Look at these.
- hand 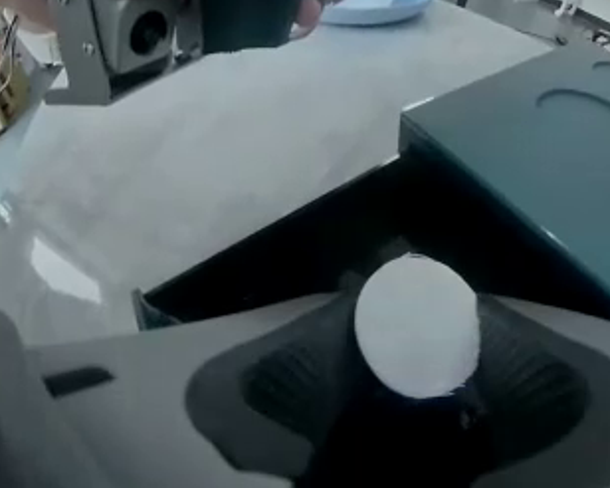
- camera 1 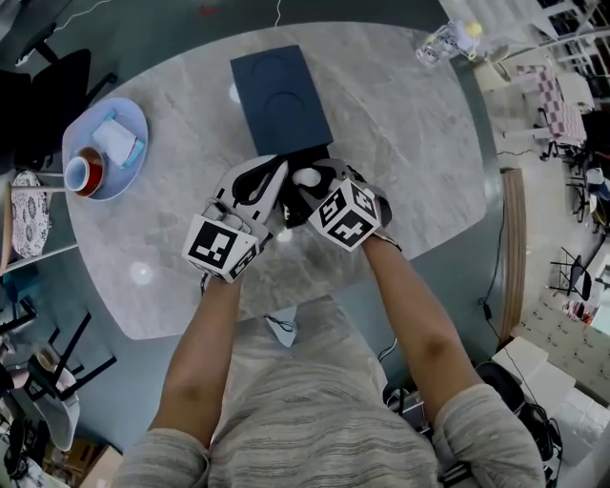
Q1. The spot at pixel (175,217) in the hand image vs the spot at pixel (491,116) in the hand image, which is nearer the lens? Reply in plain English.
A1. It looks like the spot at pixel (491,116) in the hand image is nearer.

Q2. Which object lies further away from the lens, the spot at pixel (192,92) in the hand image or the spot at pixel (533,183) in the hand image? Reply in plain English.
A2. Probably the spot at pixel (192,92) in the hand image.

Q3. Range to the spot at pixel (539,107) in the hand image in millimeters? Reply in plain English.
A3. 113 millimetres.

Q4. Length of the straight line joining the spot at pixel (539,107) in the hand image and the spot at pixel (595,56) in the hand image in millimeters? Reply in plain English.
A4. The distance is about 124 millimetres.

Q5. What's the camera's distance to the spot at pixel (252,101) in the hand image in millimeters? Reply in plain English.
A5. That's 266 millimetres.

